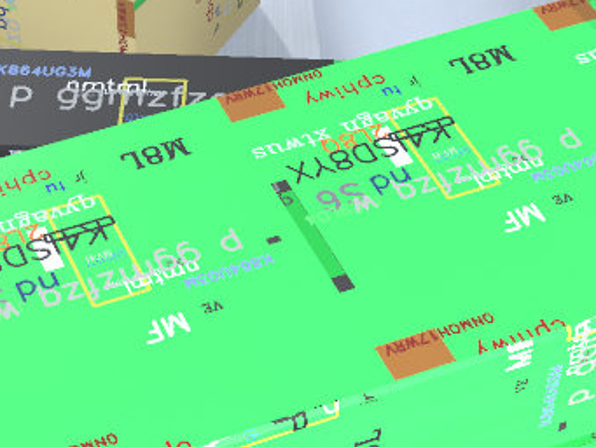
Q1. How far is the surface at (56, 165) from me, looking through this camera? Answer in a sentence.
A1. I'd estimate 29.6 cm.

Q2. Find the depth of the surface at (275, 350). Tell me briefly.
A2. Somewhere near 27.1 cm.

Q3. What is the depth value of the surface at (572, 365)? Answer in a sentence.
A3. The camera is 28.2 cm from the surface at (572, 365).

